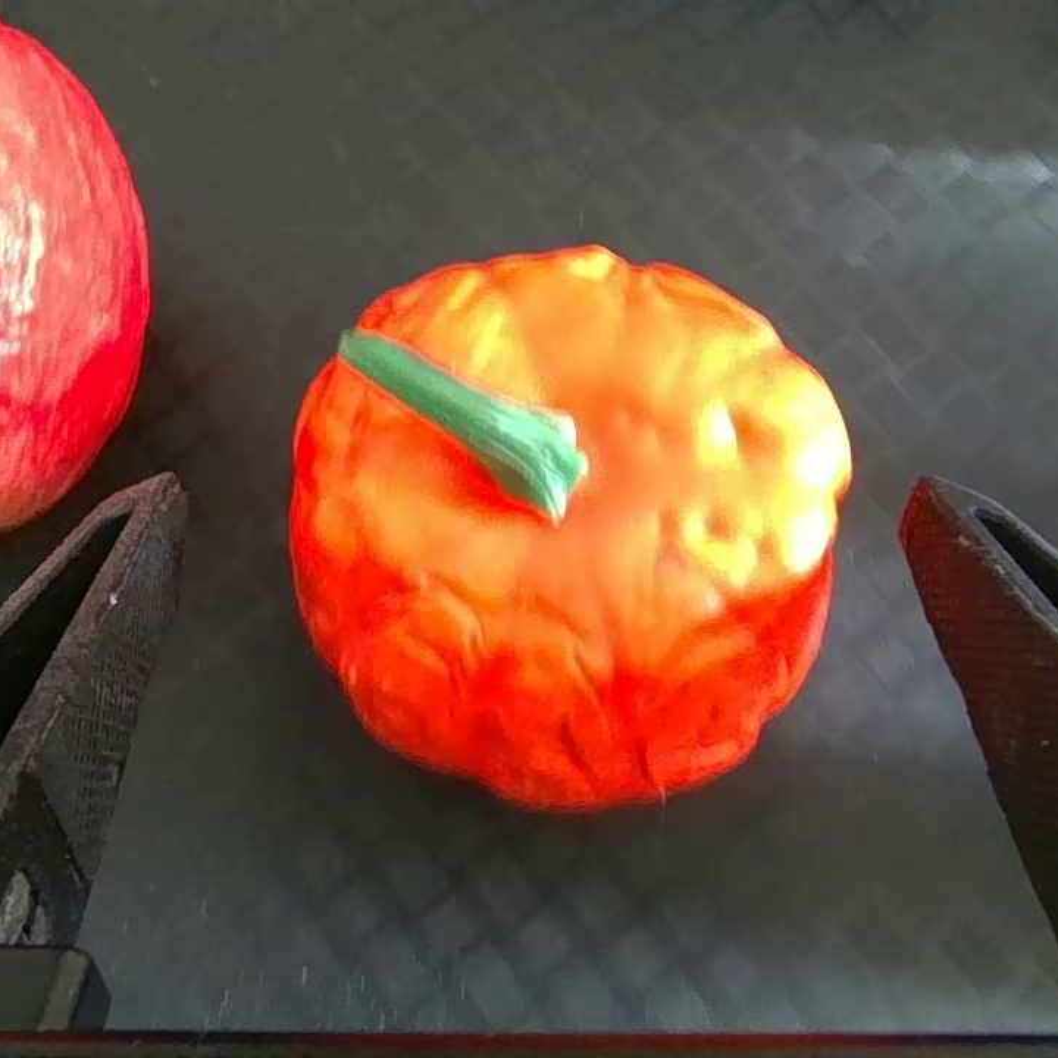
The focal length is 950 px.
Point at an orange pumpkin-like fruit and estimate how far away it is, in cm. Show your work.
Position in the image: (563, 531)
Edge pixels: (291, 479), (832, 573)
Span in the image = sqrt((832 - 291)**2 + (573 - 479)**2) = 549 px
Real span ~ 6.7 cm
Depth = focal length * real span / span in the image = 950 * 6.7 / 549 = 11.6 cm
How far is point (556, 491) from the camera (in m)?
0.10
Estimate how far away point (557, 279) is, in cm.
11.9
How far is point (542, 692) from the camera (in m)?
0.11
